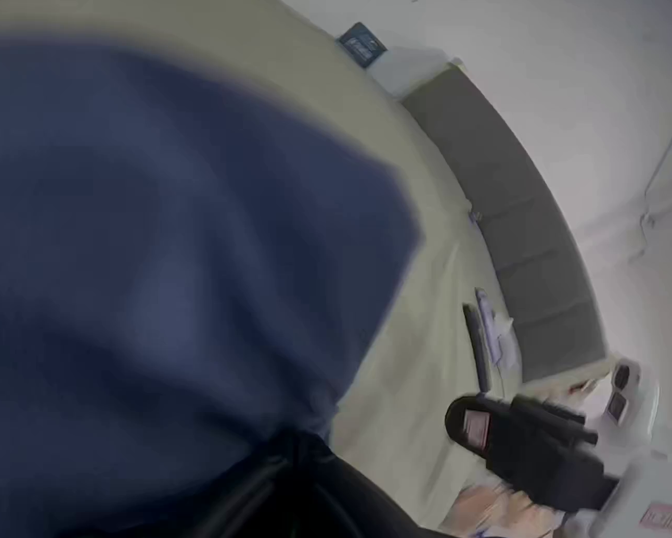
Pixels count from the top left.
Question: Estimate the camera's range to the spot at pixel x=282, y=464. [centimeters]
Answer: 7.9

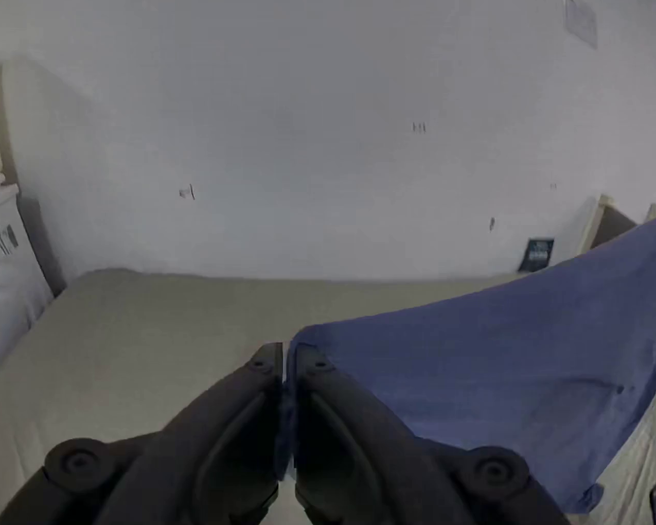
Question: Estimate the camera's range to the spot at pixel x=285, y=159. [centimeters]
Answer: 72.0

